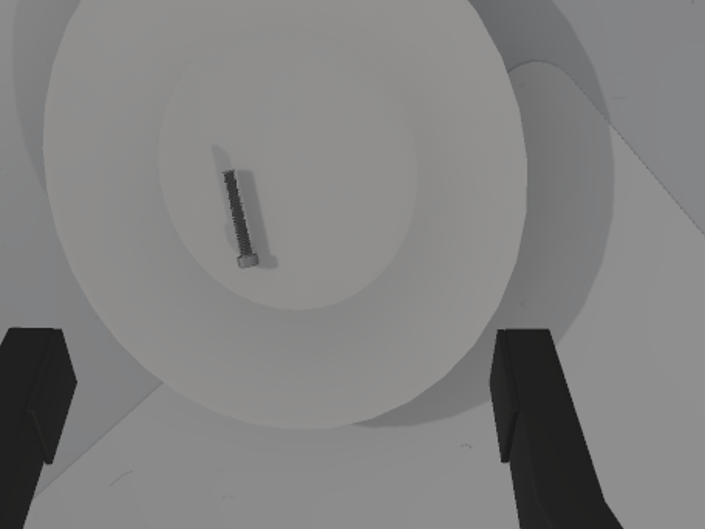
Input: camera to the bolt @ x=240, y=223 distance pls
Output: 263 mm.
Input: Give me the range from the camera to the plate @ x=316, y=146.
Output: 253 mm.
Input: What distance is point x=637, y=421 from the camera at?
Output: 240 mm.
